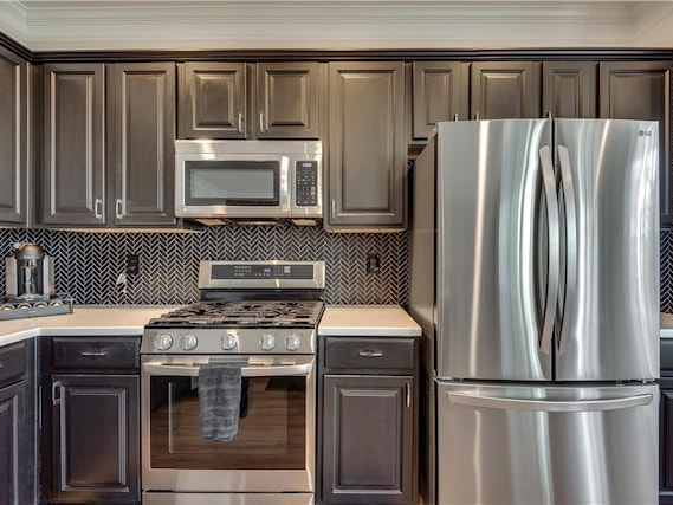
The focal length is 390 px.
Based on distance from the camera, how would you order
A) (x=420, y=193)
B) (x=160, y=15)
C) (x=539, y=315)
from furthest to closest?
(x=160, y=15) → (x=420, y=193) → (x=539, y=315)

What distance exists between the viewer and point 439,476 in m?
1.58

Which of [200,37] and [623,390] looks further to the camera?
[200,37]

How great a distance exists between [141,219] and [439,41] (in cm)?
195

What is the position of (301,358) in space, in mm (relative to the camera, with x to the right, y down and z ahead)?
(-157, 473, 1718)

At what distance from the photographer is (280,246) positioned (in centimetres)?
239

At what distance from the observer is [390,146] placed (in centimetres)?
205

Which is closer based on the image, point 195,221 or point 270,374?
point 270,374

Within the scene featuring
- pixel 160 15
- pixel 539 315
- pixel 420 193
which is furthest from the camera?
pixel 160 15

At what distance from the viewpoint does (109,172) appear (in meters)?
2.10

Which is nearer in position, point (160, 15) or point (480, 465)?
point (480, 465)

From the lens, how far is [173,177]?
208 cm

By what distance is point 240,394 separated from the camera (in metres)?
1.69

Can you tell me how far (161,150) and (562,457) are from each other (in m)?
2.35

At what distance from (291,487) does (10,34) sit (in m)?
2.82

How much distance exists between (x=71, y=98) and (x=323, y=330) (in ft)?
6.04

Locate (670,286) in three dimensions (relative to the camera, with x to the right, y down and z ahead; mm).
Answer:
(1829, 188, 2097)

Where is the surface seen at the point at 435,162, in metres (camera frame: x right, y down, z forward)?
(0.41, -0.37, 1.59)

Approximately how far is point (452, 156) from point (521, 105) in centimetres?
81

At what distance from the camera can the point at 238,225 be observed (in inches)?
94.2

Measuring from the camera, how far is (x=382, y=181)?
2.06m

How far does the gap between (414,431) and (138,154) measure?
6.47 feet

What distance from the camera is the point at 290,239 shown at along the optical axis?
7.83 ft
